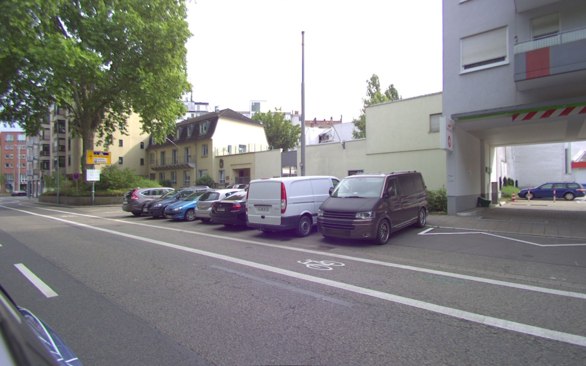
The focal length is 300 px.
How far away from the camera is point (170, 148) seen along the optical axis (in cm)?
4594

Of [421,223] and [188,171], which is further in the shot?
[188,171]

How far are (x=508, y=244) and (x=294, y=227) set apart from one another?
545 centimetres

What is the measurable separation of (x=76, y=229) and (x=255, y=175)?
912 inches

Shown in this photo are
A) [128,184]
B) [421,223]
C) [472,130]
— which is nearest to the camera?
[421,223]

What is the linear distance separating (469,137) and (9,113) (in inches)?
1900

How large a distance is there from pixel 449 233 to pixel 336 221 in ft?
11.6

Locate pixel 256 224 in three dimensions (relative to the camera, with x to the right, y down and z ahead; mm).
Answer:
(-1018, 1299, 9632)

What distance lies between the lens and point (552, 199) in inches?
912

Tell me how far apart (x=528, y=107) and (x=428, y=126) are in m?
11.5

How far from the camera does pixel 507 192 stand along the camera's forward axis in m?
25.4

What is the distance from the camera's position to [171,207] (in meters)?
14.3

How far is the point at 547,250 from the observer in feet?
22.2

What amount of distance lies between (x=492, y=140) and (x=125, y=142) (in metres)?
48.3

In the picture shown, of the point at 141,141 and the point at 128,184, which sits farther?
the point at 141,141

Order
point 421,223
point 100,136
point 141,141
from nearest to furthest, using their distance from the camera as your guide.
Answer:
point 421,223 < point 100,136 < point 141,141

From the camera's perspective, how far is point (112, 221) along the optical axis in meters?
15.2

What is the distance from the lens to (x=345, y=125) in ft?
206

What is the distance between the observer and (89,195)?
28841mm

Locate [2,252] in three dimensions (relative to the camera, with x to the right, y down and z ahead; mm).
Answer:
(-6763, 1635, 7207)

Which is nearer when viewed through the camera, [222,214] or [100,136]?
[222,214]

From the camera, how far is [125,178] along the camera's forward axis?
30.0 metres

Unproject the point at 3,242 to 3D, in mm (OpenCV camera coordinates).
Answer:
(-8143, 1685, 8713)
